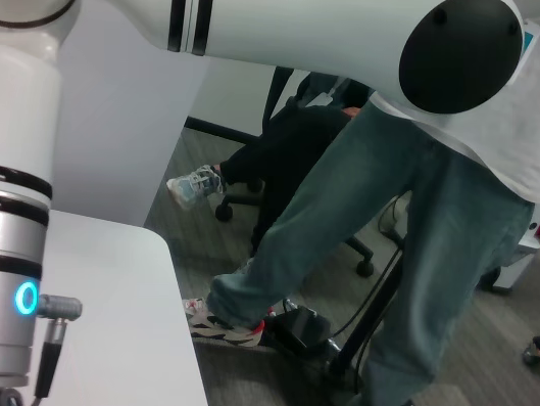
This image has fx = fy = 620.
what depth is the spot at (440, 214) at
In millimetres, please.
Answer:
The camera is 1200 millimetres from the spot at (440, 214).
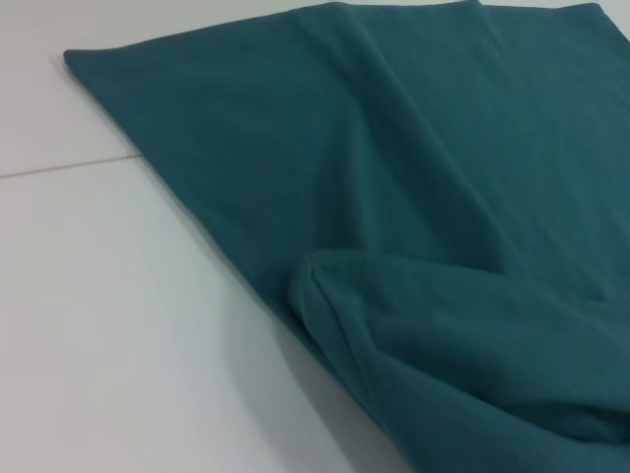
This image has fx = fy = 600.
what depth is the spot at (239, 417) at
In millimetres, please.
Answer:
The camera is 257 millimetres from the spot at (239, 417).
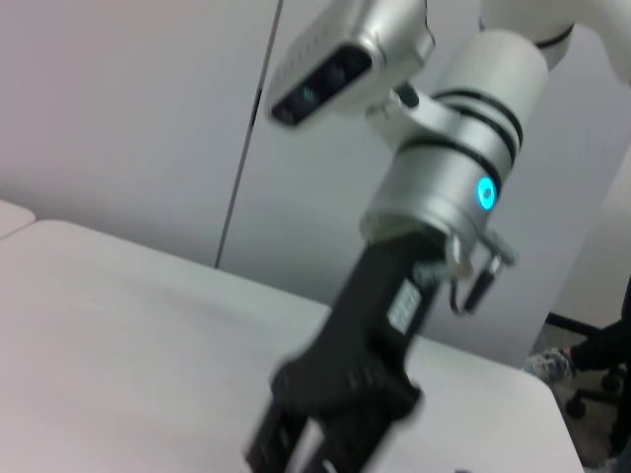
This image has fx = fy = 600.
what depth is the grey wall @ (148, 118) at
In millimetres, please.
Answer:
The camera is 684 millimetres from the grey wall @ (148, 118).
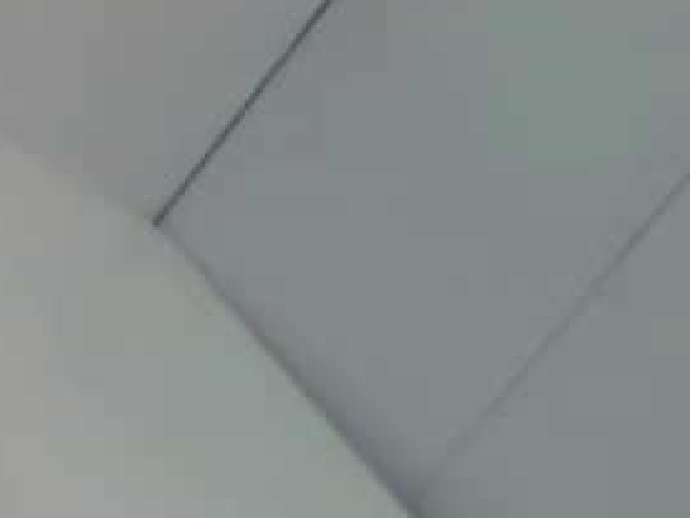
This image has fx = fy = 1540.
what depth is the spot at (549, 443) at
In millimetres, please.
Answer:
The camera is 1165 millimetres from the spot at (549, 443).
